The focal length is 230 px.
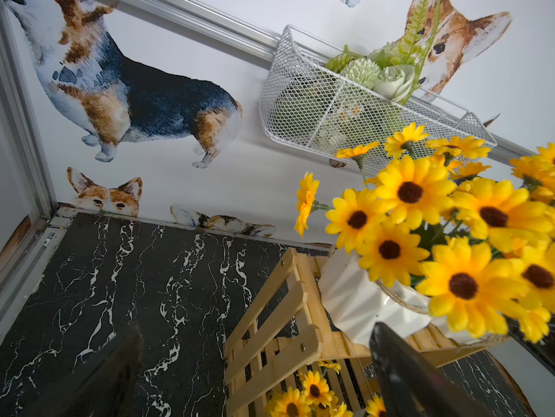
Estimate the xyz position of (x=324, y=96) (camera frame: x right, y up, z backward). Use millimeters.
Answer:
(62, 141, -316)

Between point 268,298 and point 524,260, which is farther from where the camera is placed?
point 268,298

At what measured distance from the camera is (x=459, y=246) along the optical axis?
112mm

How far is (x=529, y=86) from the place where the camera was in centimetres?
52.1

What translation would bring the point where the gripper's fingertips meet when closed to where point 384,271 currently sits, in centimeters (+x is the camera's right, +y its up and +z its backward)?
(7.3, 1.3, -5.2)

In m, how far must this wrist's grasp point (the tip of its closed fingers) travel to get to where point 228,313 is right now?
0.421

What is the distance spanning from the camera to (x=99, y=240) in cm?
45.9

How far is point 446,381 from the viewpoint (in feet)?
0.234

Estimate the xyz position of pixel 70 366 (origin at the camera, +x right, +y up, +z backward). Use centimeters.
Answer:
(-30.8, -22.1, -32.4)

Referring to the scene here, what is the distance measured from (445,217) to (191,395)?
427 millimetres

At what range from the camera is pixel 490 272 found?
0.111 meters

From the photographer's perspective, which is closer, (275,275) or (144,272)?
(275,275)

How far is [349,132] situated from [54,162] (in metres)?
0.558

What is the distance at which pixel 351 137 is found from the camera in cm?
36.7

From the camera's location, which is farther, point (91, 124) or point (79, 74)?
point (91, 124)

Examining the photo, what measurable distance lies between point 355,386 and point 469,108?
23.37 inches

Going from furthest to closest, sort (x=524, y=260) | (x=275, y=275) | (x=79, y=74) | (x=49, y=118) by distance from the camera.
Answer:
(x=49, y=118), (x=79, y=74), (x=275, y=275), (x=524, y=260)

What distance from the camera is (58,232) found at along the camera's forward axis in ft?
1.451

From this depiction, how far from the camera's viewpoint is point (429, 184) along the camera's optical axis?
0.134 meters

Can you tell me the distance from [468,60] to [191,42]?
50.3cm

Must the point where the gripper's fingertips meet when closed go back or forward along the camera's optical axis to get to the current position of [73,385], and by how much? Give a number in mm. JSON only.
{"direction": "back", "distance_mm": 36}

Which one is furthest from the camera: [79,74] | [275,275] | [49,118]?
[49,118]

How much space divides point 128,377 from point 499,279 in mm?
152

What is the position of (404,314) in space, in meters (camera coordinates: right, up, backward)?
(0.098, -0.077, -0.192)

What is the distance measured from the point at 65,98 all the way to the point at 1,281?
32.5 centimetres

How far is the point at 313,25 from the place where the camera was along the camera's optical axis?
0.369m

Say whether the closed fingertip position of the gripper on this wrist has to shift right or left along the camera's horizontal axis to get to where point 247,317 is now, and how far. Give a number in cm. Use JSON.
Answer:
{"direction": "left", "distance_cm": 3.8}
